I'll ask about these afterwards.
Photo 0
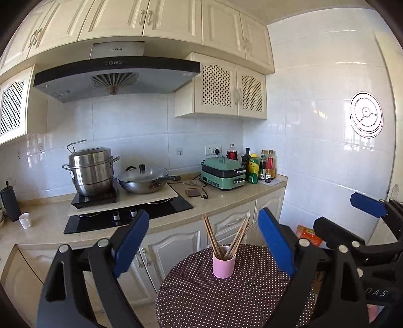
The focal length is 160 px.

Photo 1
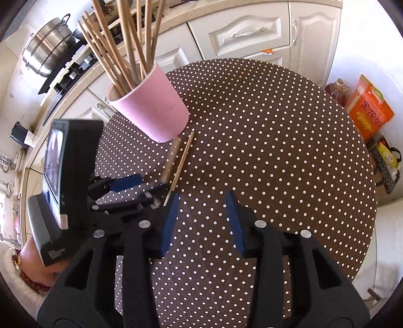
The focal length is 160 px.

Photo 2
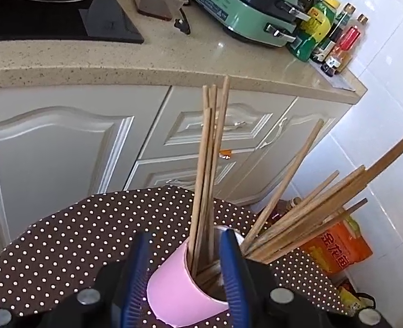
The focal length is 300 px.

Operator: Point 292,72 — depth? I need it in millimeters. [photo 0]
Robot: 945
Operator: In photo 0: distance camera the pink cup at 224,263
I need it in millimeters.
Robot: 449
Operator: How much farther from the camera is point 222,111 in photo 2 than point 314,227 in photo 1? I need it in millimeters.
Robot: 76
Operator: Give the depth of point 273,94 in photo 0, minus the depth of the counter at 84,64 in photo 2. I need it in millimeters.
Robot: 794
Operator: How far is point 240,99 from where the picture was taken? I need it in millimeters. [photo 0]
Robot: 1106
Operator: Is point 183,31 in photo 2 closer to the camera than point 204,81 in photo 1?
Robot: no
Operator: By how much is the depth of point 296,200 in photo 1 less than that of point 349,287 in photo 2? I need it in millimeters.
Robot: 912
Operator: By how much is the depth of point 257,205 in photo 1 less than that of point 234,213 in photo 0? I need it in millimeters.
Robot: 772
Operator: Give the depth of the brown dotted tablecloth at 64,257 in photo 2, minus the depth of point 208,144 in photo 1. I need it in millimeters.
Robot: 76
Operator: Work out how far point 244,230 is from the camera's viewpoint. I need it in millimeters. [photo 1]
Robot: 73
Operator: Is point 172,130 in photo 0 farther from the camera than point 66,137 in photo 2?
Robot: yes
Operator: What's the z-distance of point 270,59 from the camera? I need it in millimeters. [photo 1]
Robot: 534
